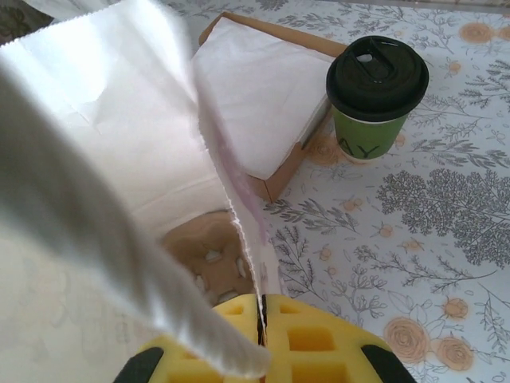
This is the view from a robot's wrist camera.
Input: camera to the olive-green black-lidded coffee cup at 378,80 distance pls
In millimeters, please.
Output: The camera sees the olive-green black-lidded coffee cup at 378,80 at a depth of 269 mm.
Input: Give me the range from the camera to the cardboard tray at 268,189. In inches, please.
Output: Relative to the camera, the cardboard tray at 268,189 sits at a depth of 13.6 in.
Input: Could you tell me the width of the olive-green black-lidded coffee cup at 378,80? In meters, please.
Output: Measured across, the olive-green black-lidded coffee cup at 378,80 comes to 0.083 m.
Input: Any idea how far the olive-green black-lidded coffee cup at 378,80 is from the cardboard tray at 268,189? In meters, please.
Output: The direct distance between the olive-green black-lidded coffee cup at 378,80 and the cardboard tray at 268,189 works out to 0.153 m.
